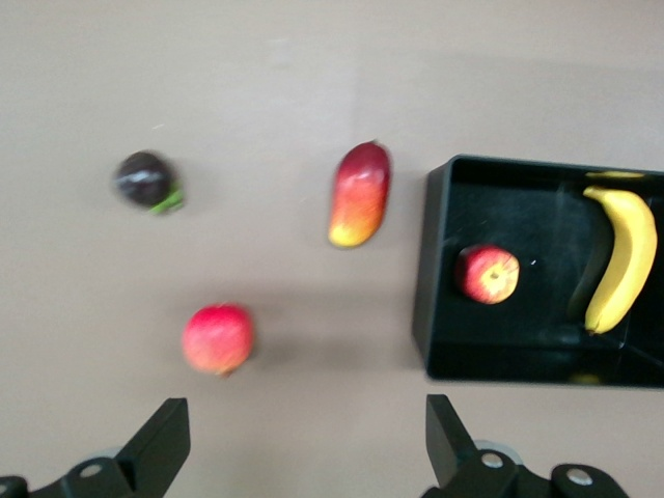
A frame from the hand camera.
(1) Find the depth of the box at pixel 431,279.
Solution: 43.9 cm.
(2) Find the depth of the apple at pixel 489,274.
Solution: 45.6 cm.
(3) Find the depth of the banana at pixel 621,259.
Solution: 51.2 cm.
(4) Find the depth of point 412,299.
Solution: 52.5 cm.
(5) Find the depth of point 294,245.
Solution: 49.9 cm.
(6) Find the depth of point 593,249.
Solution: 53.2 cm.
